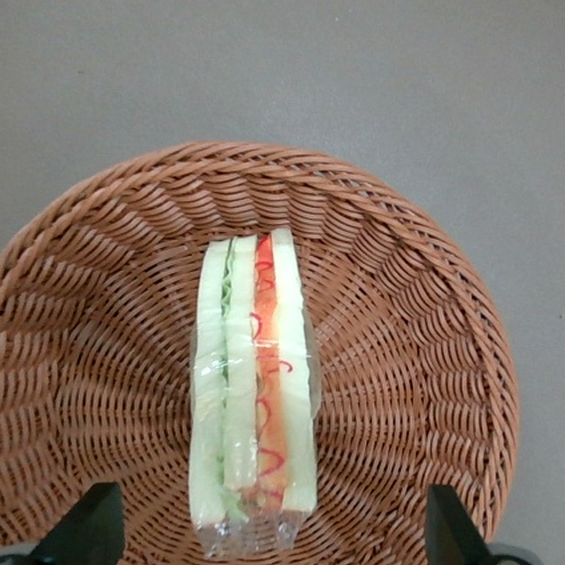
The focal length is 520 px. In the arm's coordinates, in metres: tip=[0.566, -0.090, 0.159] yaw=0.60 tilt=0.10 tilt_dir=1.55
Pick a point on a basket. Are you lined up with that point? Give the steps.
Basket: pixel (47, 347)
Spot straight below the gripper: (279, 457)
Offset right in the picture: about -0.129 m
Offset up in the picture: about 0.033 m
Picture right, in the arm's axes = (cos(yaw), sin(yaw)) = (cos(0.60), sin(0.60)) = (0.825, 0.565)
Picture up, in the arm's axes = (-sin(yaw), cos(yaw)) = (-0.565, 0.825)
Move = offset right * picture right + offset up * picture up = -0.129 * (0.825, 0.565) + 0.033 * (-0.565, 0.825) = (-0.125, -0.046) m
Target = tip + move = (0.566, -0.090) + (-0.125, -0.046) = (0.441, -0.136) m
Length of the move = sqrt((-0.125)^2 + (-0.046)^2) = 0.133 m
Lined up (within 0.02 m)? 0.133 >= 0.02, so no
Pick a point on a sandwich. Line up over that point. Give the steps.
Sandwich: pixel (253, 387)
Spot straight below the gripper: (279, 457)
Offset right in the picture: about -0.010 m
Offset up in the picture: about 0.024 m
Picture right, in the arm's axes = (cos(yaw), sin(yaw)) = (cos(0.60), sin(0.60)) = (0.825, 0.565)
Picture up, in the arm's axes = (-sin(yaw), cos(yaw)) = (-0.565, 0.825)
Move = offset right * picture right + offset up * picture up = -0.010 * (0.825, 0.565) + 0.024 * (-0.565, 0.825) = (-0.022, 0.014) m
Target = tip + move = (0.566, -0.090) + (-0.022, 0.014) = (0.544, -0.076) m
Length of the move = sqrt((-0.022)^2 + 0.014^2) = 0.026 m
Lined up before moving (within 0.02 m)? 0.026 >= 0.02, so no
